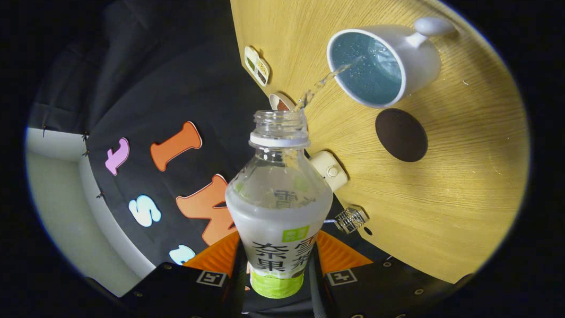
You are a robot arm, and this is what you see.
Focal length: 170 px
the depth at the bottle at (277, 208)? Round it. Answer in a sentence.
=> The bottle at (277, 208) sits about 3 inches away.
I'm wondering how far the bottle at (277, 208) is from the dark coaster at (401, 135). Round it. Tell me briefly.
=> About 10 inches.
From the viewpoint of this shot, is the dark coaster at (401, 135) under 4.1 inches away? (yes/no)
=> No
Camera-to-point (371, 63) range? Round it. Tell me briefly.
=> 6 inches from the camera.
Need depth of point (270, 258) from the camera. Round it. Answer in a sentence.
=> It's 4 inches away.
